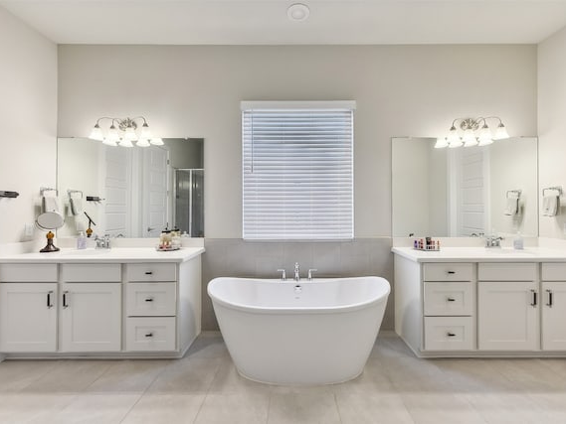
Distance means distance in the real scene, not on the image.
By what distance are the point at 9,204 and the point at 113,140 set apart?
0.90 metres

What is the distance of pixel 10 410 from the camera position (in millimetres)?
1915

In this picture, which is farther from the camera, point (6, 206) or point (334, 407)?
point (6, 206)

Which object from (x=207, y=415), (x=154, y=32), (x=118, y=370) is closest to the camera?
(x=207, y=415)

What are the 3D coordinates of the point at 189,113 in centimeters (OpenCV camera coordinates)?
(-84, -88, 304)

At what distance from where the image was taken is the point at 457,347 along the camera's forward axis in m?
2.42

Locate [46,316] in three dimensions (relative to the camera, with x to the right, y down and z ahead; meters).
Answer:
(-1.71, 0.76, 2.48)

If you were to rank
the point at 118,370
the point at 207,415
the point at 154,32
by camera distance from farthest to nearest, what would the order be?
the point at 154,32, the point at 118,370, the point at 207,415

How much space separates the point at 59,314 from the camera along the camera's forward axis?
2495mm

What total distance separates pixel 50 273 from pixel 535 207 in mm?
4009

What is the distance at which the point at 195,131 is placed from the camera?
9.96 ft

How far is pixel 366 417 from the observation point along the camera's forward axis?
1.79 meters

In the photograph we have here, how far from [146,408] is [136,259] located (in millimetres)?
981

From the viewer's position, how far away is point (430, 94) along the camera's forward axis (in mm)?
2975

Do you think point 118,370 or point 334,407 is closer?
point 334,407

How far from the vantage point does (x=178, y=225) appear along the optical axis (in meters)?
3.03

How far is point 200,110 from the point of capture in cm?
304

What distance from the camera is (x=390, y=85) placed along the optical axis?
298 cm

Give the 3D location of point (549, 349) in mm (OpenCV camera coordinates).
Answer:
(1948, 1003, 2390)

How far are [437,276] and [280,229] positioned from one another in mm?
1342

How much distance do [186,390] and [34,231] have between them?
1.86 metres

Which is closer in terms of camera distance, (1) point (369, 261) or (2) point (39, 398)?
(2) point (39, 398)

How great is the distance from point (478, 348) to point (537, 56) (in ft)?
8.52
